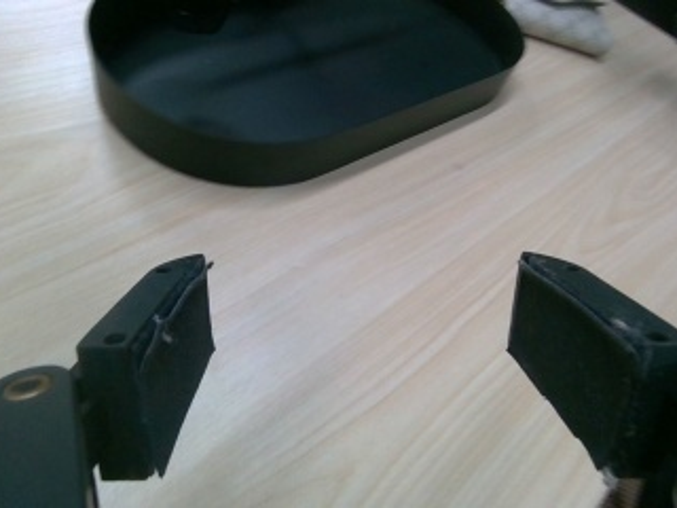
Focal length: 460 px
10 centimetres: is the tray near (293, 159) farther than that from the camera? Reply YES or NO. YES.
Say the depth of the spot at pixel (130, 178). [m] Approx. 0.203 metres.
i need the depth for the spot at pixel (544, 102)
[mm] Approx. 340 millimetres.
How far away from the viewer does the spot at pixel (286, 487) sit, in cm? Approx. 15.0 centimetres.
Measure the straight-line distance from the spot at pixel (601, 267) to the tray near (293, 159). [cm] Approx. 17.7 centimetres.
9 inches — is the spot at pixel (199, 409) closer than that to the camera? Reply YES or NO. YES.
